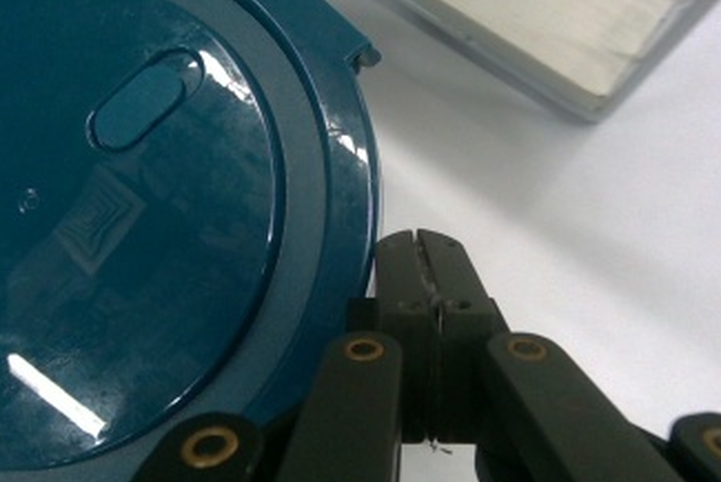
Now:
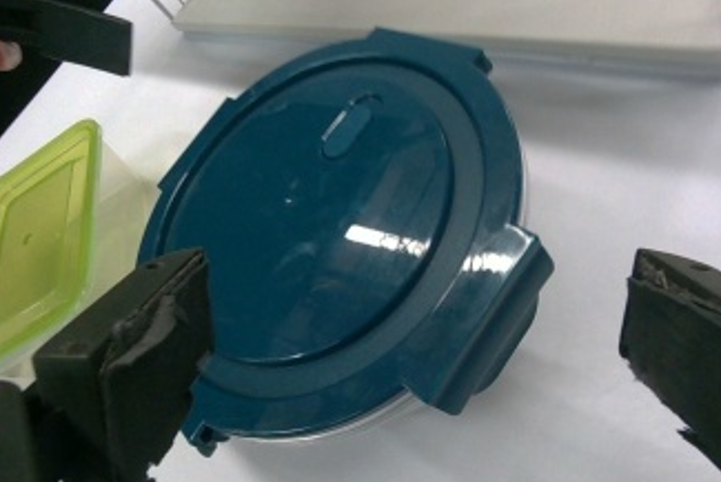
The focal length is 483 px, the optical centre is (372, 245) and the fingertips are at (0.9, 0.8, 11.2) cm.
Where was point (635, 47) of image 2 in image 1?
[518, 50]
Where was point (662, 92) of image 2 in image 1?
[526, 111]
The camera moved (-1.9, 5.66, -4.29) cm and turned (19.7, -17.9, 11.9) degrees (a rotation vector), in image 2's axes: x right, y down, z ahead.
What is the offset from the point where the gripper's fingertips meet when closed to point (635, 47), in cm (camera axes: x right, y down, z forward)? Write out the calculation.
Match in image 1: (518, 50)
Lens distortion: small
Without the rotation = (518, 50) rotated by (-19.7, 17.9, -11.9) degrees = (652, 169)
Disparity in y = 169 - 47 = 122 px
Pixels from centre = 169 - 245 = -76 px
Depth = (focal length * move down - pixels from centre * move ahead) / disparity = (483 * 5.66 - (-76) * (-4.29)) / 122 = (2733.78 - 326.04) / 122 = 2407.74 / 122 = 19.7 cm
Right of the camera = (x - centre x) * depth / focal length = (635 - 372) * 19.7 / 483 = 10.7 cm
Down from the camera = (y - centre y) * depth / focal length = (47 - 245) * 19.7 / 483 = -8.1 cm
From the fingertips = (right, down, depth) - fingertips = (10.7, -8.1, 19.7) - (0.9, 0.8, 11.2) = (9.8, -8.9, 8.5) cm
Is that point where the fingertips would close? no
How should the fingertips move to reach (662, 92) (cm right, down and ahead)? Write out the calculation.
Match in image 1: (526, 111)
Lens distortion: small
Without the rotation = (526, 111) rotated by (-19.7, 17.9, -11.9) degrees = (685, 225)
Disparity in y = 225 - 92 = 133 px
Pixels from centre = 225 - 245 = -20 px
Depth = (focal length * move down - pixels from centre * move ahead) / disparity = (483 * 5.66 - (-20) * (-4.29)) / 133 = (2733.78 - 85.8) / 133 = 2647.98 / 133 = 19.9 cm
Right of the camera ≈ 12.1 cm
Down from the camera ≈ -6.4 cm
From the fingertips = (right, down, depth) - fingertips = (12.1, -6.4, 19.9) - (0.9, 0.8, 11.2) = (11.2, -7.2, 8.7) cm
Is that point where the fingertips would close? no
